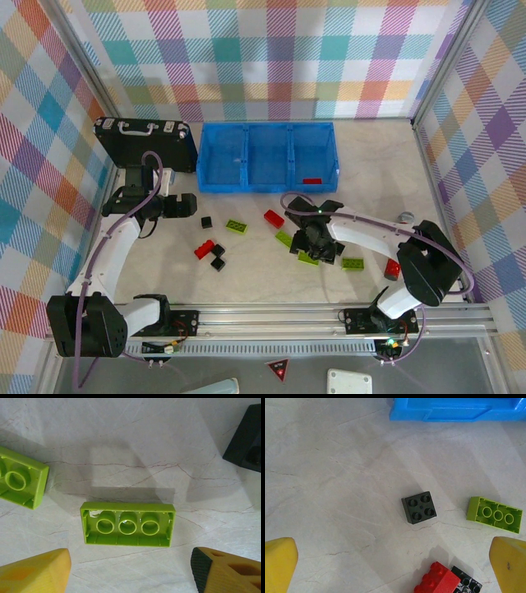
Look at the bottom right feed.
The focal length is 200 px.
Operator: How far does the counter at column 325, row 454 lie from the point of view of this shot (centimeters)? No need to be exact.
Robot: 23
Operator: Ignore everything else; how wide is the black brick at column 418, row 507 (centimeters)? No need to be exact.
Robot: 3
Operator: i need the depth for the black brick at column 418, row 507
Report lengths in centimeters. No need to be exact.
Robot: 23
